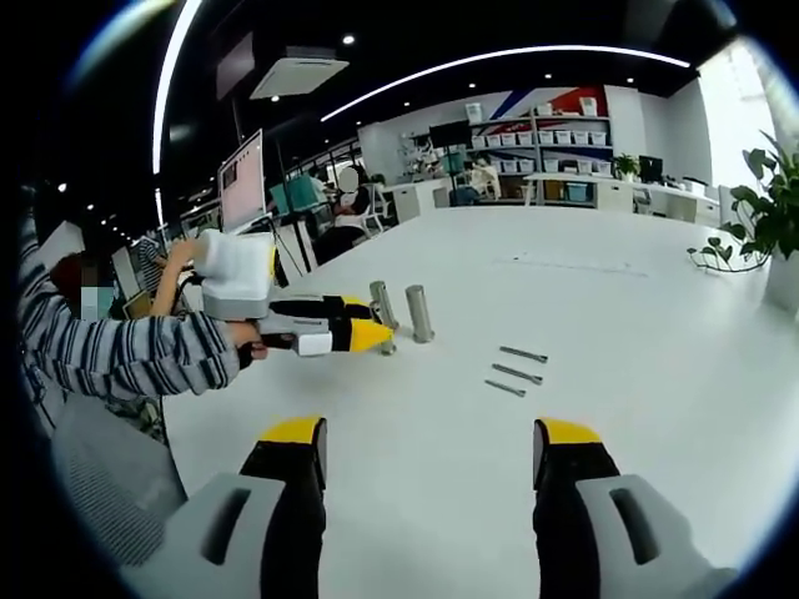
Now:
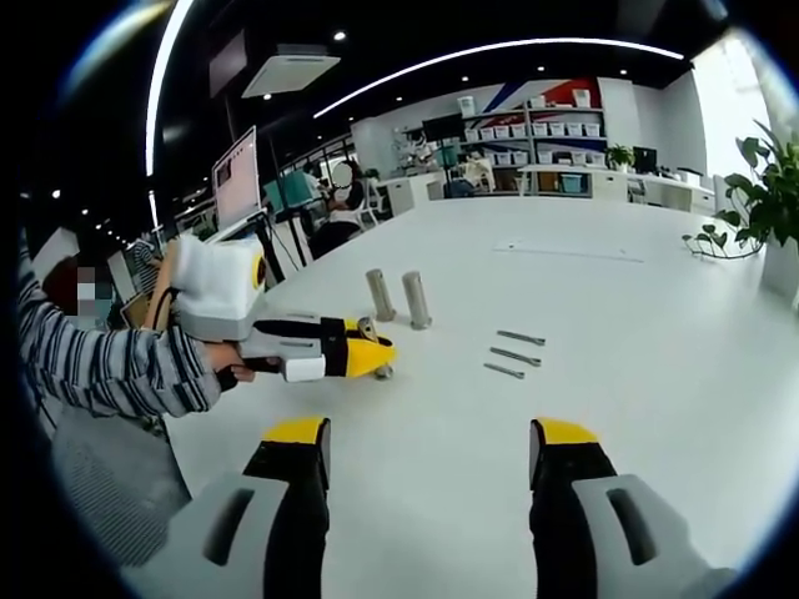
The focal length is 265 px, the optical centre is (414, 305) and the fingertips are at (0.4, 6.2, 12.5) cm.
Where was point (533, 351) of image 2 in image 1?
[535, 368]
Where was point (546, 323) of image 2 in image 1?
[549, 337]
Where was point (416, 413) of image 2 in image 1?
[416, 426]
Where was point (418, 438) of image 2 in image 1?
[418, 451]
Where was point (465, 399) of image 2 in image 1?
[465, 415]
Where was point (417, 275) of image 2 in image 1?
[421, 288]
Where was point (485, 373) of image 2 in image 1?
[486, 390]
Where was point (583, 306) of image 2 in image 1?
[587, 321]
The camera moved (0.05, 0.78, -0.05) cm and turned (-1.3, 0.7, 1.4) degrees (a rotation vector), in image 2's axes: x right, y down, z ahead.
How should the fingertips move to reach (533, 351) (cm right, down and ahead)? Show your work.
Match in image 1: (535, 368)
Lens distortion: small
With the camera's turn undone = (535, 368) rotated by (1.3, -0.7, -1.4) degrees = (532, 358)
Parallax in y = 358 - 351 = 7 px, too small to triangulate
Estimated depth ~ 23.5 cm
Right of the camera ~ 11.5 cm
Down from the camera ~ 4.4 cm
Offset = (right, down, depth) - fingertips = (11.5, 4.4, 23.5) - (0.4, 6.2, 12.5) = (11.1, -1.8, 11.0) cm
Between the fingers? no
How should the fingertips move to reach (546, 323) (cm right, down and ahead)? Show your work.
Match in image 1: (549, 337)
Lens distortion: small
With the camera's turn undone = (549, 337) rotated by (1.3, -0.7, -1.4) degrees = (545, 328)
Parallax in y = 328 - 323 = 5 px, too small to triangulate
Estimated depth ~ 26.6 cm
Right of the camera ~ 14.5 cm
Down from the camera ~ 2.0 cm
Offset = (right, down, depth) - fingertips = (14.5, 2.0, 26.6) - (0.4, 6.2, 12.5) = (14.1, -4.2, 14.1) cm
Between the fingers? no
